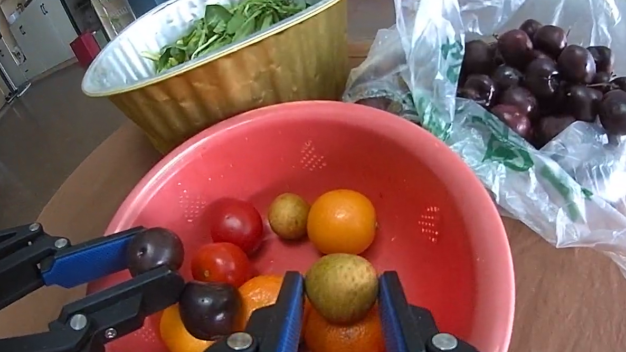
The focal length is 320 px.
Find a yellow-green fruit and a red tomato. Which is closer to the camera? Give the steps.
Yellow-green fruit: pixel (340, 282), depth ≈ 11.4 cm
Red tomato: pixel (234, 220), depth ≈ 17.5 cm
Comparison: 11.4 < 17.5
Answer: yellow-green fruit
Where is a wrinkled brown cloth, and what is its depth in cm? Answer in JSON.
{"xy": [563, 322], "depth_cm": 13.6}
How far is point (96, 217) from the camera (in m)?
0.23
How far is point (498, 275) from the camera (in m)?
0.10
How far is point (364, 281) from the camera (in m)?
0.12
